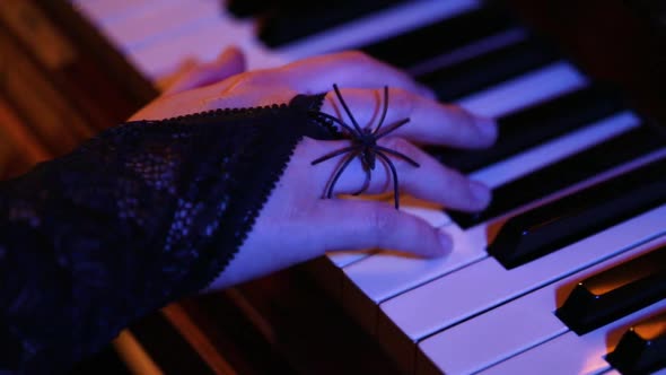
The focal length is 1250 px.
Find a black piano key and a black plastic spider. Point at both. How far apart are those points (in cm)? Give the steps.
Black piano key: pixel (535, 127), depth ≈ 55.2 cm
Black plastic spider: pixel (365, 147), depth ≈ 50.4 cm
Gap across the image ≈ 7.7 cm
Depth gap = 55.2 - 50.4 = 4.8 cm
Distance = √(gap across the image² + depth gap²) = √(7.7² + 4.8²) = 9.1 cm
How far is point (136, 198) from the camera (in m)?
0.46
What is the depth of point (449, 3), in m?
0.63
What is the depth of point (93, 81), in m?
0.63
